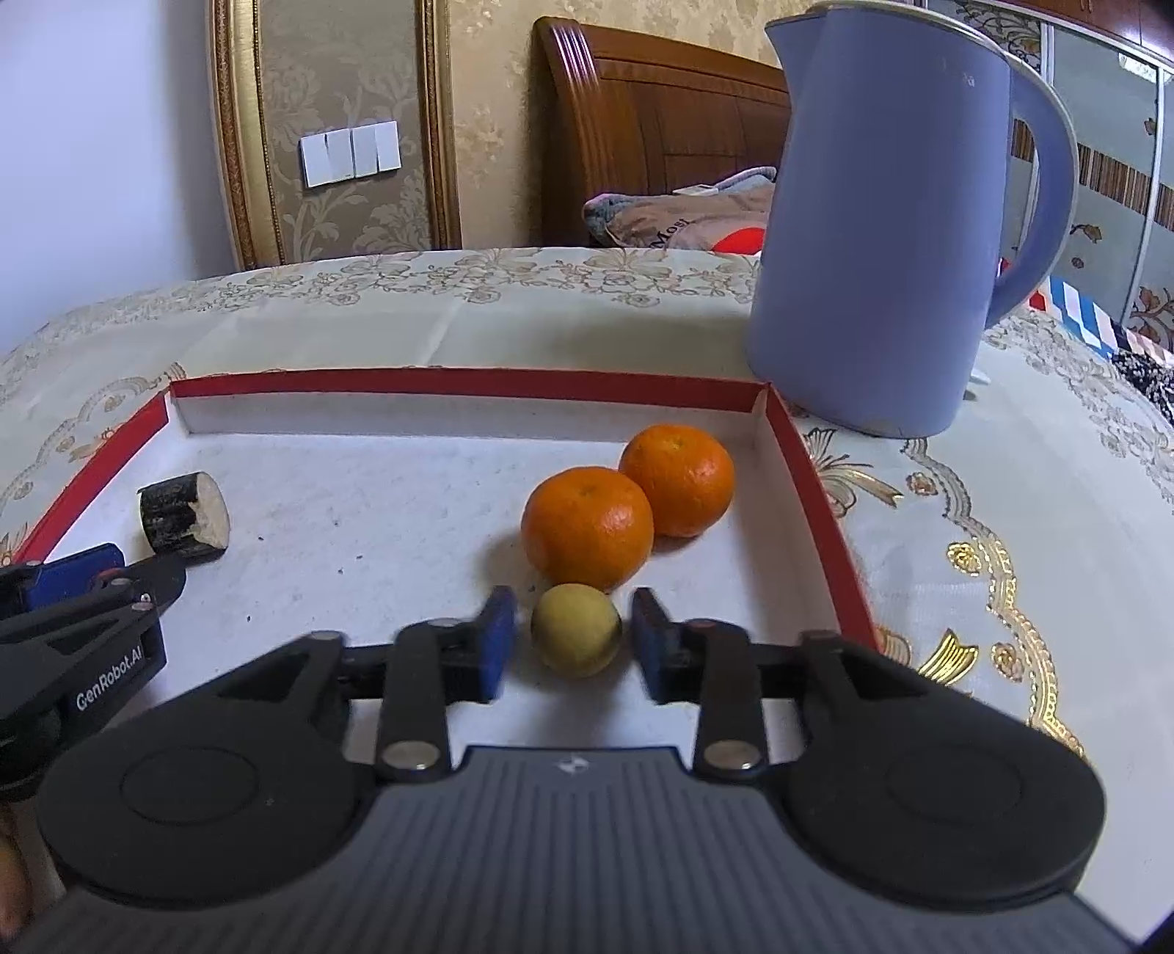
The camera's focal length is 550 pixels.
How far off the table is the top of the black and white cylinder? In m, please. It reaches 0.034 m.
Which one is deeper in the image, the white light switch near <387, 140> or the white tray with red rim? The white light switch is further.
